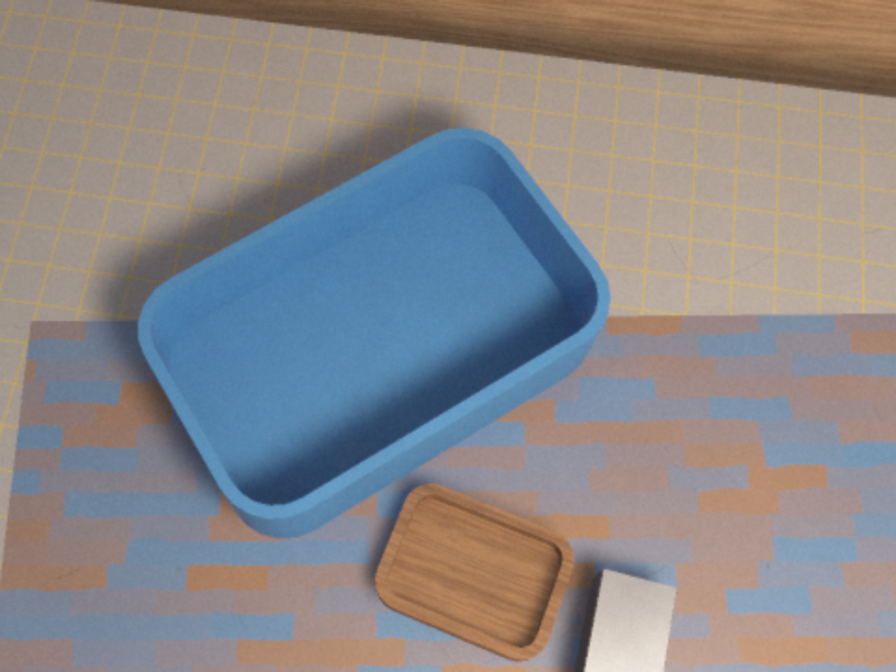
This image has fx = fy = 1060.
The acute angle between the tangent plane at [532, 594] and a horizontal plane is 0 deg.
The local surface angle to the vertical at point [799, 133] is 90 deg.
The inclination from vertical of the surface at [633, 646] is 90 deg.
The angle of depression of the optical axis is 69 deg.
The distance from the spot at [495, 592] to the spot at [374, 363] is 0.16 m.
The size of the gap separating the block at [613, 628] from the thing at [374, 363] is 0.11 m.
